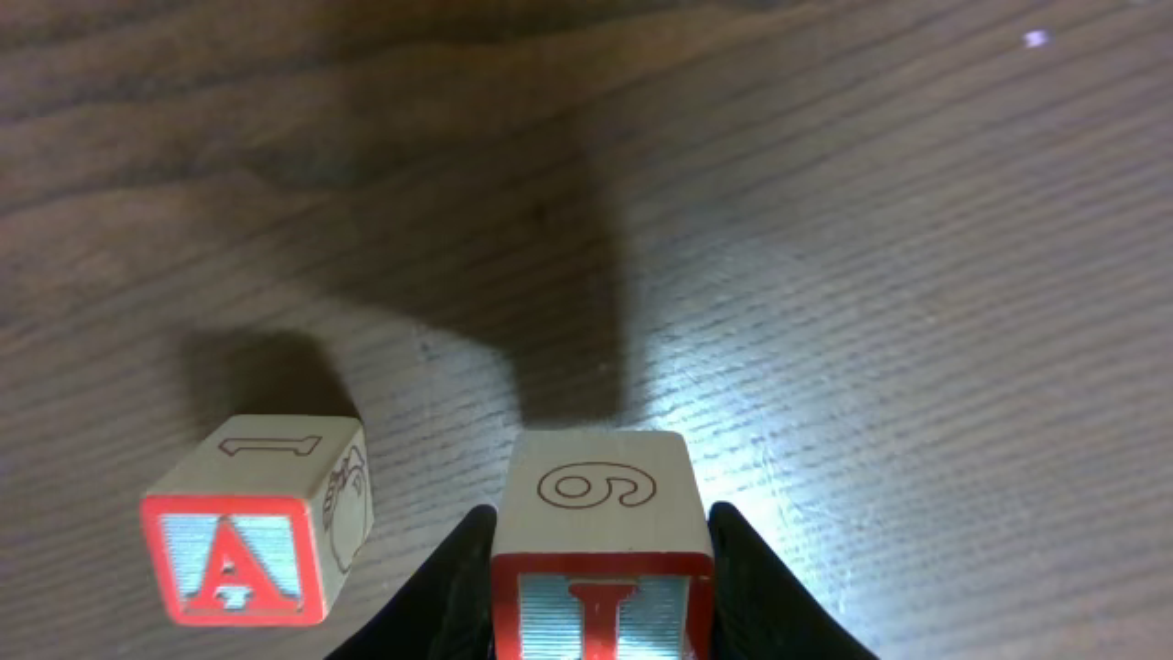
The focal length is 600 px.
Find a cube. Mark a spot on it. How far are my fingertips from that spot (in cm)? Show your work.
Where the fingertips would meet: pixel (584, 541), depth ≈ 9.5 cm
Cube: pixel (259, 516), depth ≈ 10.5 cm
Forward = object depth - fingertip depth = 10.5 - 9.5 = 1.0 cm
Right of the fingertips ≈ -5.8 cm
Down from the fingertips ≈ -0.1 cm
Distance = sqrt(forward^2 + right^2 + down^2) = sqrt(1.0^2 + (-5.8)^2 + (-0.1)^2) = 5.9 cm
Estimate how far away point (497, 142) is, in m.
0.113
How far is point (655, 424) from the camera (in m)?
0.134
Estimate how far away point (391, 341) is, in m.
0.126
